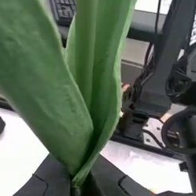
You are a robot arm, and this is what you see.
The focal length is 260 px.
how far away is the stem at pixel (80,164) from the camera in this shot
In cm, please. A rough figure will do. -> 8
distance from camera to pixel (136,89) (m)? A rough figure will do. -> 0.56
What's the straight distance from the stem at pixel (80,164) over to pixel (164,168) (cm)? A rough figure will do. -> 56
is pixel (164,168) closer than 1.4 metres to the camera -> Yes.
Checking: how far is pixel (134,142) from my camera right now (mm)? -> 630
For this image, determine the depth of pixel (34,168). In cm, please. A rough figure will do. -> 49
